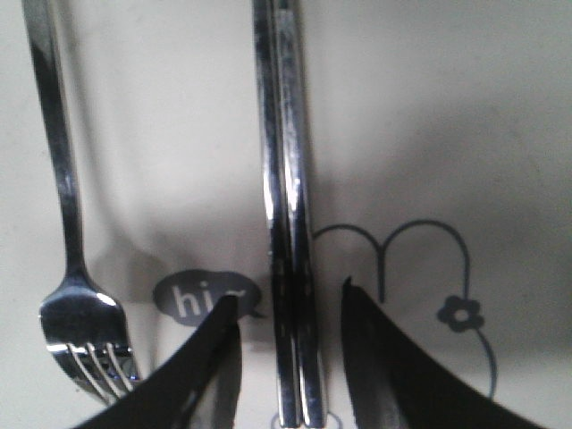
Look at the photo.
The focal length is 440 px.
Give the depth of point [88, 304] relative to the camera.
Approximately 11.8 cm
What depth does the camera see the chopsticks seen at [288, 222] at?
Approximately 12.1 cm
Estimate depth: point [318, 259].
Approximately 12.4 cm
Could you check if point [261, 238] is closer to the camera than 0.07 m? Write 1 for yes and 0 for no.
0
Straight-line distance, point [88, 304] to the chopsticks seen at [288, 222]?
Approximately 5.8 cm
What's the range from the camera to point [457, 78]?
Approximately 10.8 cm
